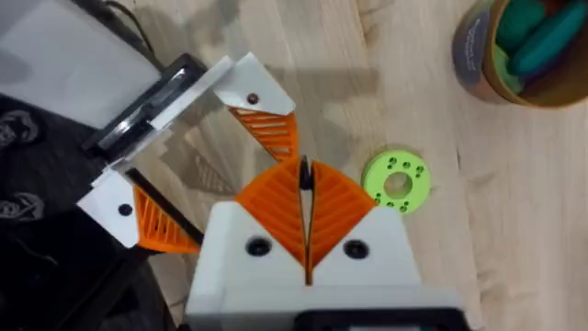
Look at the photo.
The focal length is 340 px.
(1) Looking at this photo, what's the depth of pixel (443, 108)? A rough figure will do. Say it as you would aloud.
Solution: Four hundred thirty-two millimetres.
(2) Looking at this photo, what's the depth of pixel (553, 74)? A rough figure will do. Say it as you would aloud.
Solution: Three hundred ninety-three millimetres.
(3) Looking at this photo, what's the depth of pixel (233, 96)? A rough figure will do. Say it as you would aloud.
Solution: Two hundred forty-six millimetres.
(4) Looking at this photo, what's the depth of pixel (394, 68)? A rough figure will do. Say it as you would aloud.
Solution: Four hundred nineteen millimetres.
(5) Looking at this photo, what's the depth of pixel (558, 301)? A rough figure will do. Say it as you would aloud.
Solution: Five hundred millimetres.
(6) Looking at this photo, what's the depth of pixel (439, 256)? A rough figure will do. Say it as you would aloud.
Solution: Four hundred seventy-seven millimetres.
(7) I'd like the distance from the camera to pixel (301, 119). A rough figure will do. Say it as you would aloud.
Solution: Four hundred thirty millimetres.
